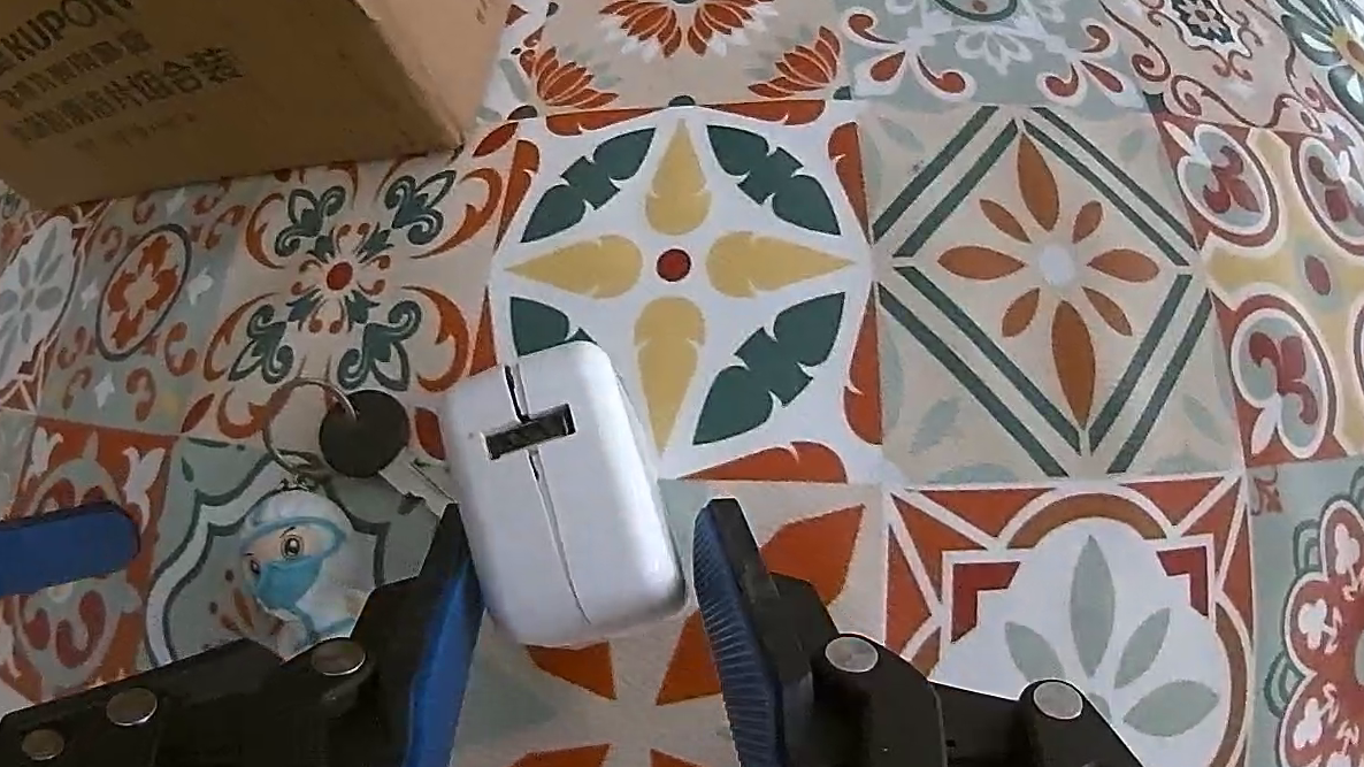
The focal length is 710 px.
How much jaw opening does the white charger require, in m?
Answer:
0.029 m
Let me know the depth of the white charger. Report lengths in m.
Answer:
It's about 0.096 m away.
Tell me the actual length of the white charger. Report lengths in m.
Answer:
It comes to about 0.044 m.
